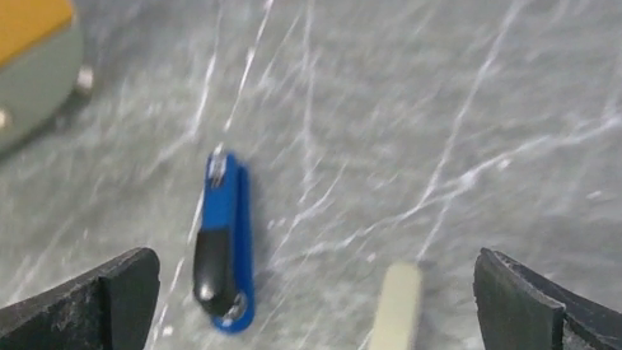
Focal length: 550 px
Measured from the fingertips, the blue stapler at (x=223, y=245) is 0.285 m away.
